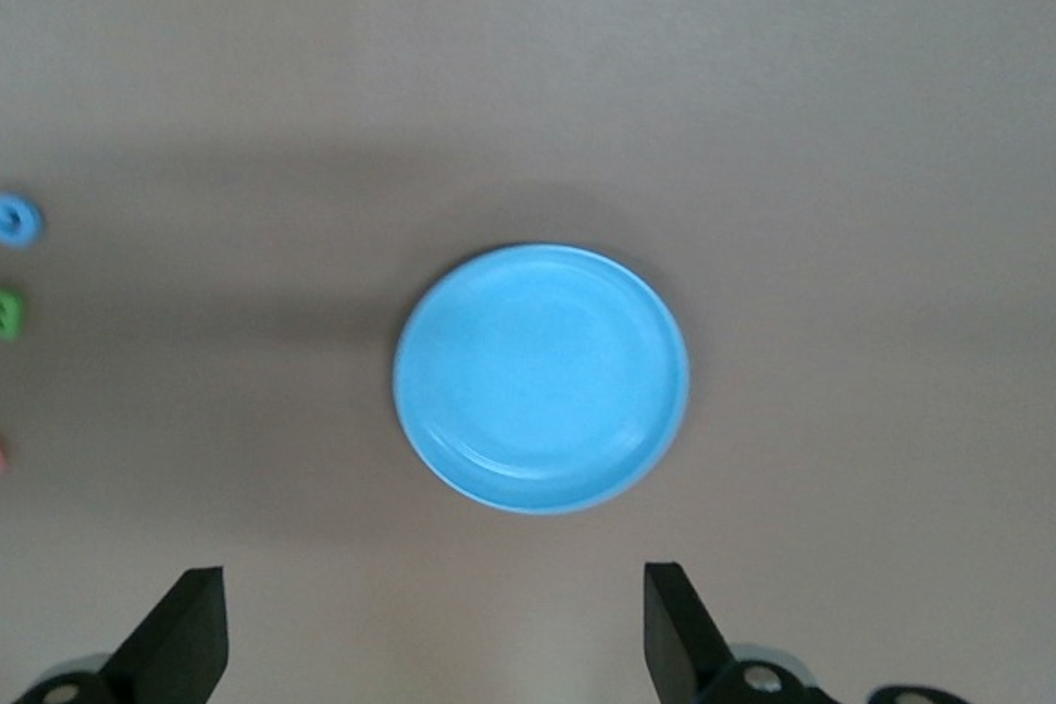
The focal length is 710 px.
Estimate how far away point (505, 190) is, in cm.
46.8
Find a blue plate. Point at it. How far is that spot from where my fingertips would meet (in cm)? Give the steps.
Where the fingertips would meet: pixel (434, 578), depth ≈ 16.4 cm
Blue plate: pixel (540, 381), depth ≈ 50.6 cm
Ahead = object depth − fingertip depth = 50.6 − 16.4 = 34.2 cm
Right of the fingertips ≈ 5.3 cm
Down from the fingertips ≈ -1.6 cm
Straight-line distance = √(ahead² + right² + down²) = √(34.2² + 5.3² + (-1.6)²) = 34.6 cm
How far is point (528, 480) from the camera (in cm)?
52.4
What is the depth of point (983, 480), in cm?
53.3
